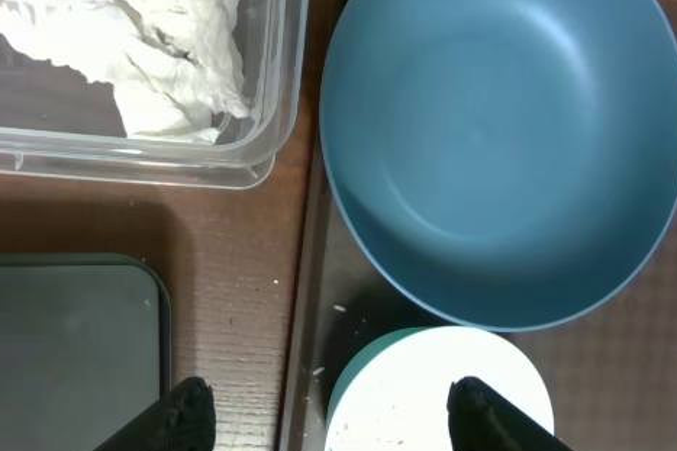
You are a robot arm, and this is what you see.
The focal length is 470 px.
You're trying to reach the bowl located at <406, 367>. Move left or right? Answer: Right.
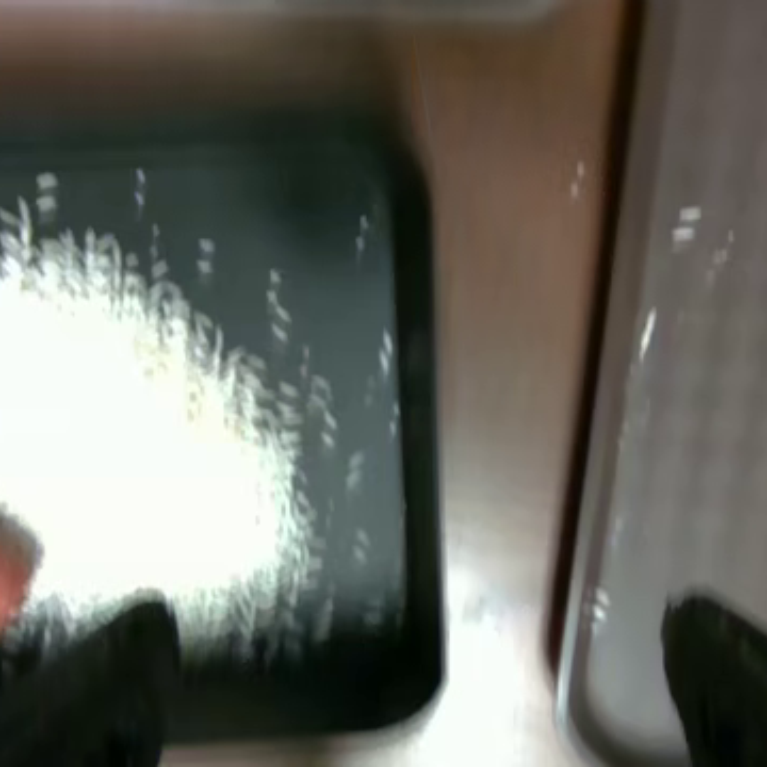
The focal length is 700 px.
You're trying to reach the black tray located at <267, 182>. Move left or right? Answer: Left.
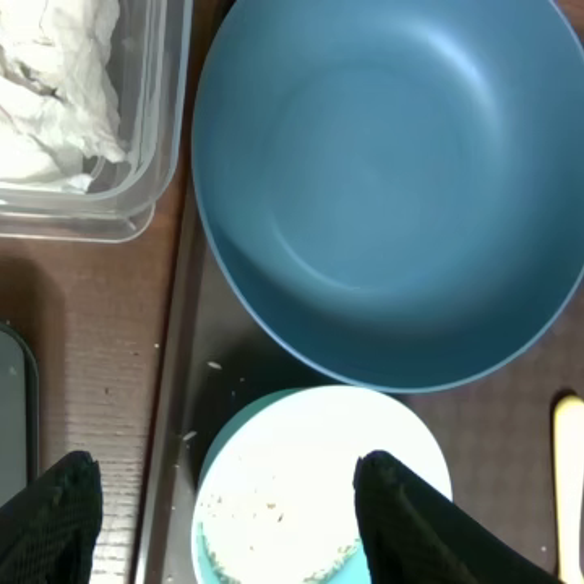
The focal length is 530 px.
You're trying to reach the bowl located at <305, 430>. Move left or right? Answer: Right.
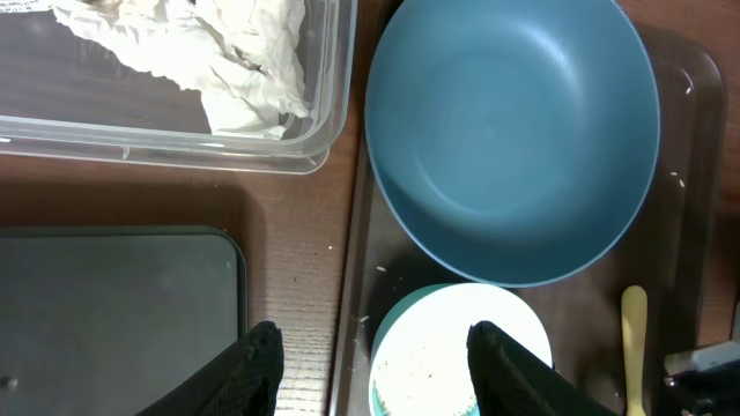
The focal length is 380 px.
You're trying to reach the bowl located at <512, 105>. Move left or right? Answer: Right.
